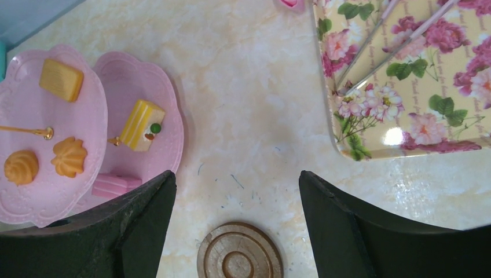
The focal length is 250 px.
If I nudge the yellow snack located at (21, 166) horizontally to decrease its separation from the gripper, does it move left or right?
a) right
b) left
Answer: a) right
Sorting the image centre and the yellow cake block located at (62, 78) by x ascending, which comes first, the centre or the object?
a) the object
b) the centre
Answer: a) the object
